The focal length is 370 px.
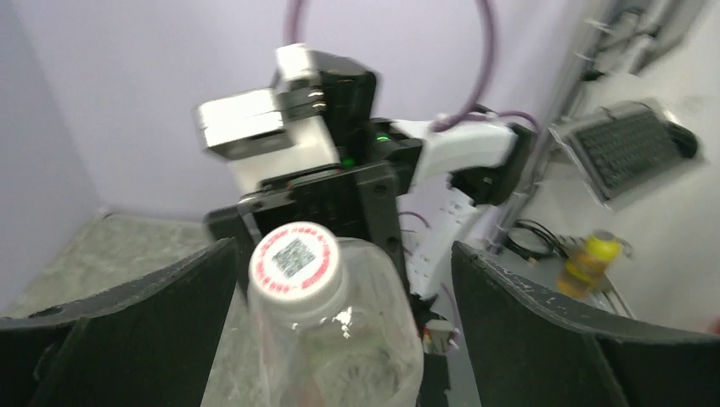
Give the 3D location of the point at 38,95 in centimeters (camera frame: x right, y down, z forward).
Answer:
(-62.5, -21.6, 70.7)

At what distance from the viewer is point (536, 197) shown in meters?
1.051

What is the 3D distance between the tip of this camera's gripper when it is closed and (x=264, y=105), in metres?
0.082

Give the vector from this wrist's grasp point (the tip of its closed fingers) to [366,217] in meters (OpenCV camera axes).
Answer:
(0.010, -0.011, 0.064)

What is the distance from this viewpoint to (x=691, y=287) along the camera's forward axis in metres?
1.380

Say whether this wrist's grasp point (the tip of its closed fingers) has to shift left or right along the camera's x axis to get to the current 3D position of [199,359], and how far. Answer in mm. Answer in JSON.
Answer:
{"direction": "left", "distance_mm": 44}

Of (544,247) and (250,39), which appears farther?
(544,247)

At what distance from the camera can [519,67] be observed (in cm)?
69.6

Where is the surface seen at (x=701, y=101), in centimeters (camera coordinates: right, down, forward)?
(84.2, -25.7, 89.2)

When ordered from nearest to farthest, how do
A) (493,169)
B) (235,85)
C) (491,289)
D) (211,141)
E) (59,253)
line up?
(491,289), (211,141), (493,169), (235,85), (59,253)

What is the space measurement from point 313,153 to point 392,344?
122 millimetres

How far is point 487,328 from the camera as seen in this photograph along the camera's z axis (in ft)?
0.347

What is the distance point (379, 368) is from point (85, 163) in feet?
3.191

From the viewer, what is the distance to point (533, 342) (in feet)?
0.258

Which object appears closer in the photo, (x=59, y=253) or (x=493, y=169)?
(x=493, y=169)

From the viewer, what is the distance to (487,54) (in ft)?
2.238

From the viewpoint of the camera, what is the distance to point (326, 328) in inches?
4.83

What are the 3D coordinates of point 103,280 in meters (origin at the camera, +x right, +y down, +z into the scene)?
(-0.531, 0.154, 0.753)

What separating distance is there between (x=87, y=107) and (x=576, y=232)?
1328 millimetres

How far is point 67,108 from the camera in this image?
76.4 centimetres

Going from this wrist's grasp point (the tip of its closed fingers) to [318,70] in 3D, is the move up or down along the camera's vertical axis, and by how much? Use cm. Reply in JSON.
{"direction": "up", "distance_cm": 11.0}

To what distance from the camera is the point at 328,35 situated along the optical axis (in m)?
0.666

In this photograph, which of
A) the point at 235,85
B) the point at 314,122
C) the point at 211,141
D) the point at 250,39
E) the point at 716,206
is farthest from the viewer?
the point at 716,206

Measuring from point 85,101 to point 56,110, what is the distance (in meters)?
0.061

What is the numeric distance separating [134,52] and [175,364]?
2.553ft

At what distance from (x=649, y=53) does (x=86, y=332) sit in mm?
670

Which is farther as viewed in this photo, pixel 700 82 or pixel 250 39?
pixel 700 82
